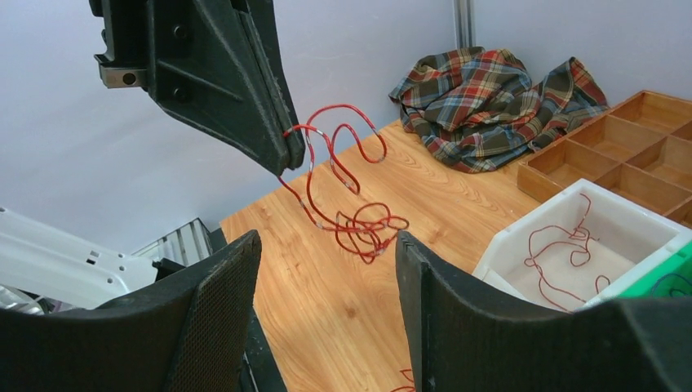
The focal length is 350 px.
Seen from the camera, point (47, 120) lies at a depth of 535mm.
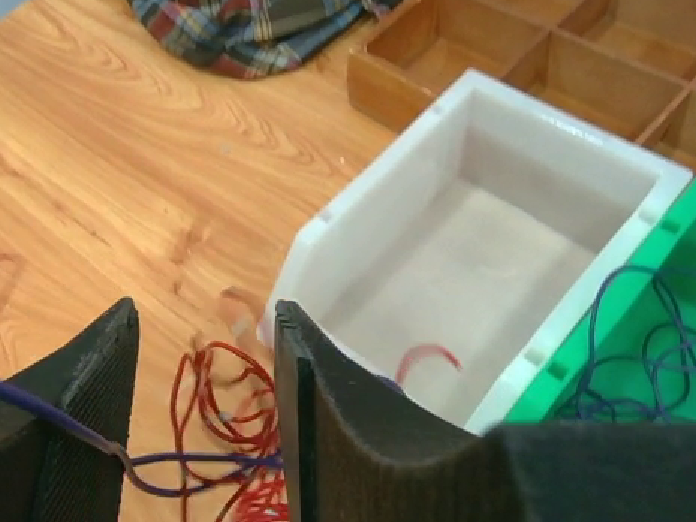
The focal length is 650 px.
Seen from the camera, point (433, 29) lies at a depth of 471mm.
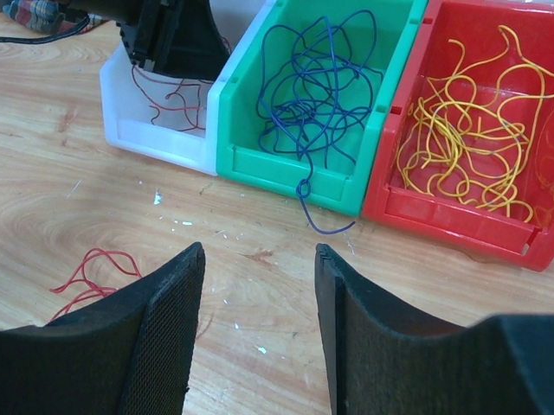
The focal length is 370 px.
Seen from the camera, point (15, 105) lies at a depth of 440mm.
